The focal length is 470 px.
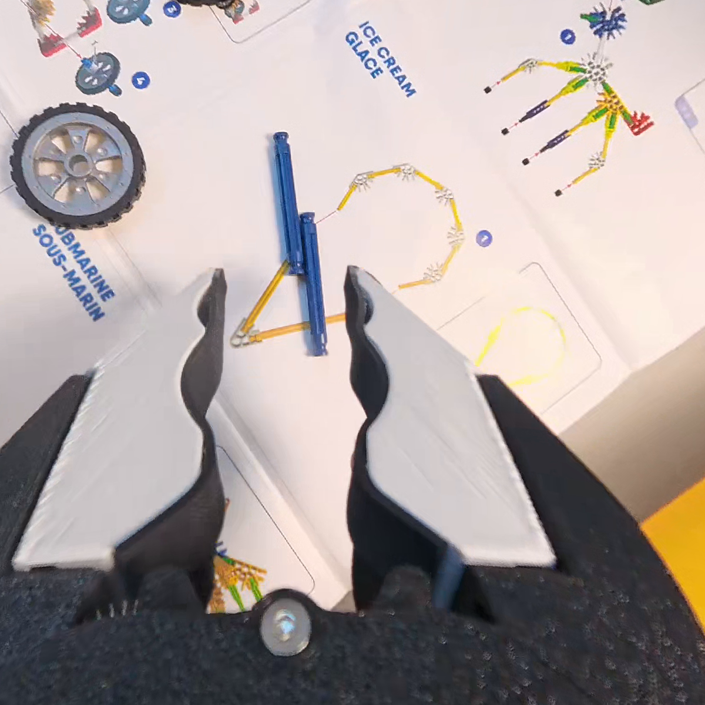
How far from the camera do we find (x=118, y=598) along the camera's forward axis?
2.46 inches

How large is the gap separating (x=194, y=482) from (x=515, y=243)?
16.8cm

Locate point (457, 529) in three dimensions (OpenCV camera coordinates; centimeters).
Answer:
(1.4, 2.4, 7.0)

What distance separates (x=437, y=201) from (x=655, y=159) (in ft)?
0.31

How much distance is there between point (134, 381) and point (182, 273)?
0.09 m

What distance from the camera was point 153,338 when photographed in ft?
0.32

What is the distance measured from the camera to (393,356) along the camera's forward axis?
101 mm

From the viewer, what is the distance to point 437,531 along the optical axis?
0.228ft

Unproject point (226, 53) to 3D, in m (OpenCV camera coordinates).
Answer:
(-0.050, -0.117, 0.172)

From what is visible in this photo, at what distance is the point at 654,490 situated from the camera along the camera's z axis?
21.5 centimetres

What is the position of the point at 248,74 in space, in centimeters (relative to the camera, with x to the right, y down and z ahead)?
(-4.1, -10.9, 17.4)

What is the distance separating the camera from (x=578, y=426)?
0.676ft

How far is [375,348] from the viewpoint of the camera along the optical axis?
103mm

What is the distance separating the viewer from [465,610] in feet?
0.23

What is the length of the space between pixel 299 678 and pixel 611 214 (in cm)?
21.2

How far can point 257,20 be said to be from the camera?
0.17m
